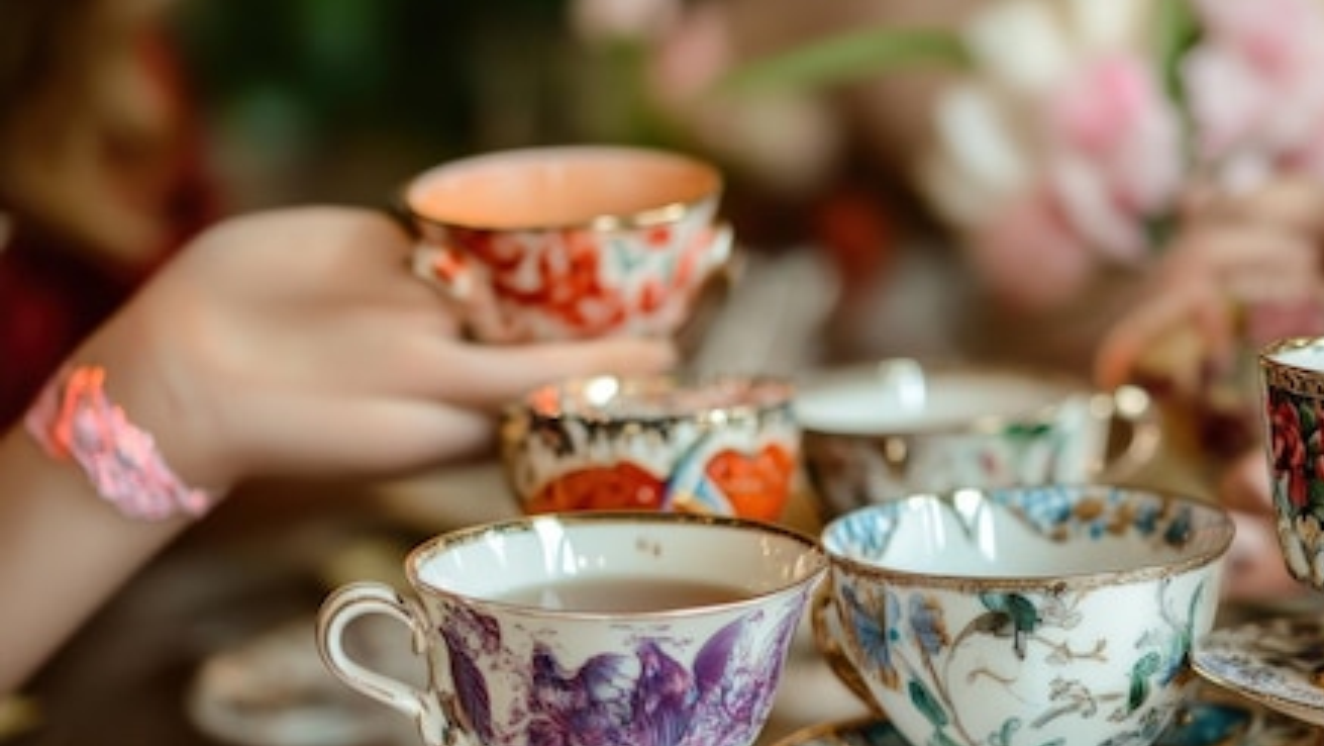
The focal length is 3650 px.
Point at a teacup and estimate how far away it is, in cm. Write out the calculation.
Position in the image: (595, 653)
Edges: (322, 653), (789, 647)
Size in the image = √((789 - 322)² + (653 - 647)²) = 467 px
Physical size ≈ 11.4 cm
Distance from the camera = focal length × physical size / size in the image = 3650 × 11.4 / 467 = 89.1 cm
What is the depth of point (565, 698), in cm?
87.8
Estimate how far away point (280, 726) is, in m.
1.172
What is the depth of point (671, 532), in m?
0.953
